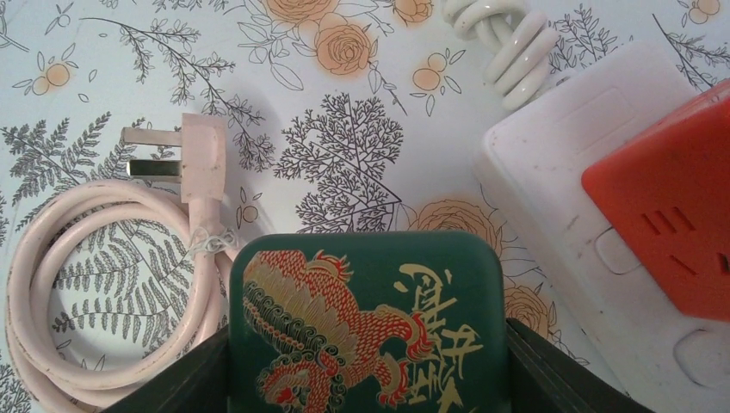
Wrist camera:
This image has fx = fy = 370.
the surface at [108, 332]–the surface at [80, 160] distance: 0.083 meters.
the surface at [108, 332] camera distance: 0.162 meters.
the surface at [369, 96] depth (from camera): 0.173 meters.
